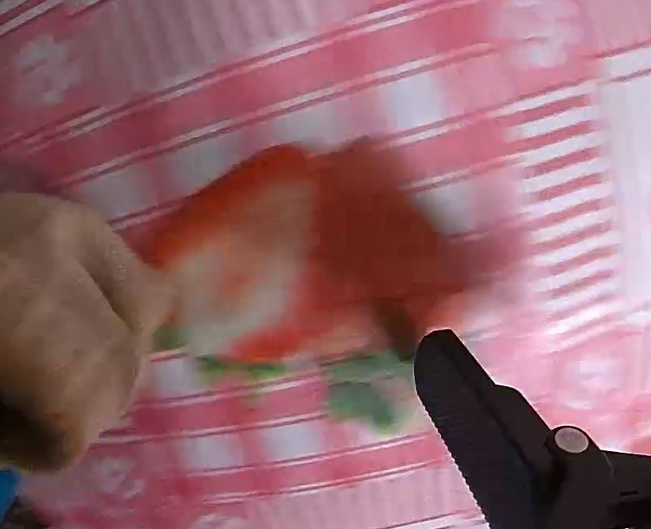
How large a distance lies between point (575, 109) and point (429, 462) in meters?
0.103

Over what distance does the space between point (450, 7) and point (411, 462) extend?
12.2 cm

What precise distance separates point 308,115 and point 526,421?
79mm

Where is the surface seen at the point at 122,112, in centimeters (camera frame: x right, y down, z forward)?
(-4.9, -3.7, 11.0)

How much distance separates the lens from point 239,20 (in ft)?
0.335

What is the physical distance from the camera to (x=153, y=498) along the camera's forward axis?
152mm

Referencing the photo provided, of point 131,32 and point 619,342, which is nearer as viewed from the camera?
point 131,32

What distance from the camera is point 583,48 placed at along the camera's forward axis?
10.1 cm

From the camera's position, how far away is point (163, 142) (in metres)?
0.112

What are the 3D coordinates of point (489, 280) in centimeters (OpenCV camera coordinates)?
(4.1, 0.5, 12.1)

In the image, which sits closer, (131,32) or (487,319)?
(131,32)

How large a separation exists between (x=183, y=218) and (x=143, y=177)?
0.014 m

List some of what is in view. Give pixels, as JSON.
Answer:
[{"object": "tan fluffy scrunchie", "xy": [17, 326]}]

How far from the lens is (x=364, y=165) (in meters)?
0.113

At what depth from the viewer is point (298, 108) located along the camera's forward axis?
10.9cm

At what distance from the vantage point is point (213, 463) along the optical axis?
0.144m

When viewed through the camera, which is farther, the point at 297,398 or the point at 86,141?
the point at 297,398

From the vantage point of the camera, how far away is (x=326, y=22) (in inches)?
4.01
